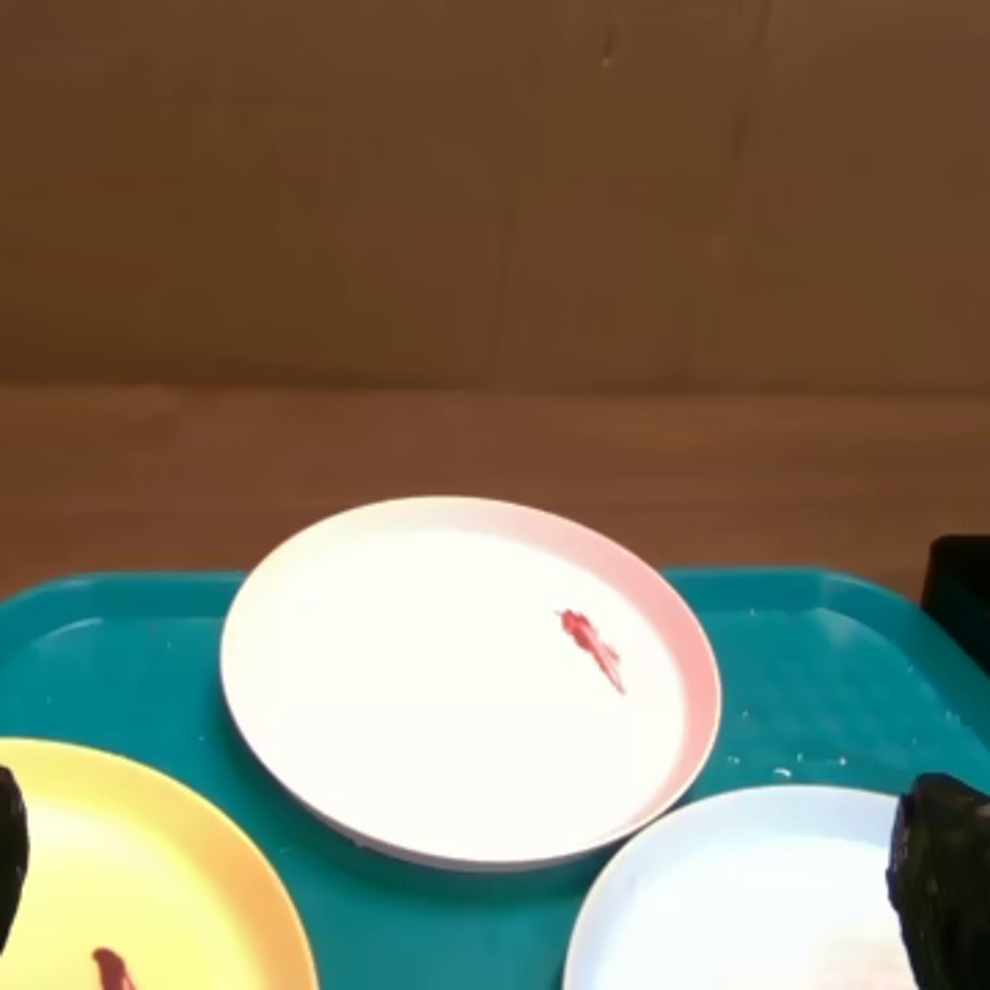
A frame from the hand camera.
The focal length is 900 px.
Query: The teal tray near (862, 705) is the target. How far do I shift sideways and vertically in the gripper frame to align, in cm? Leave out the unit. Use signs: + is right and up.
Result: +16, -17
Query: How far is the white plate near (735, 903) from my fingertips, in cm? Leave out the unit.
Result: 22
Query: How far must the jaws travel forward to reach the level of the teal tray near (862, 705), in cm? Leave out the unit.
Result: 22
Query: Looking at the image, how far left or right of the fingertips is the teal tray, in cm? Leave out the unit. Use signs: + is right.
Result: +16
